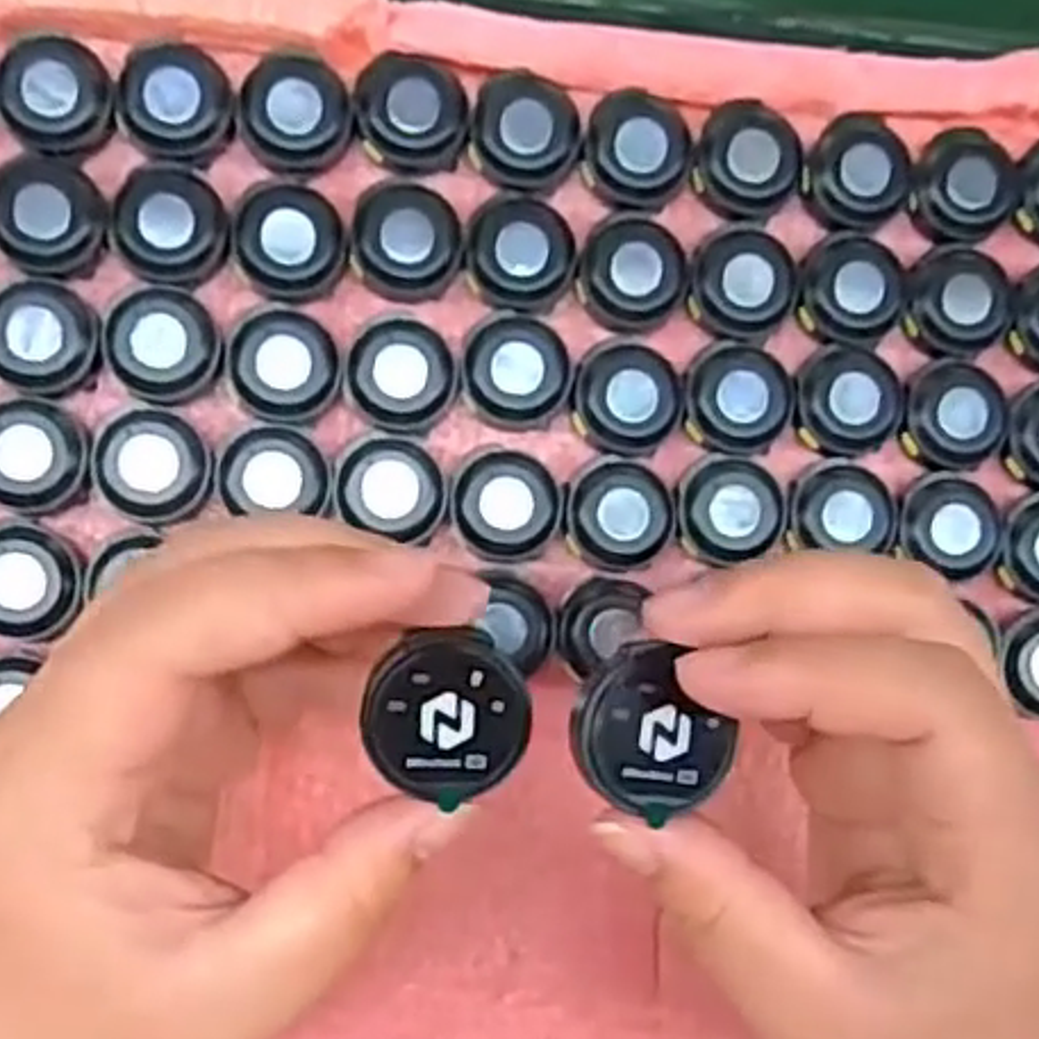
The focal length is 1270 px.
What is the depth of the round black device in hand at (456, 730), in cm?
22.2
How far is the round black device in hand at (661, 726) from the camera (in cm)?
22.4
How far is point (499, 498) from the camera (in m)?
0.33
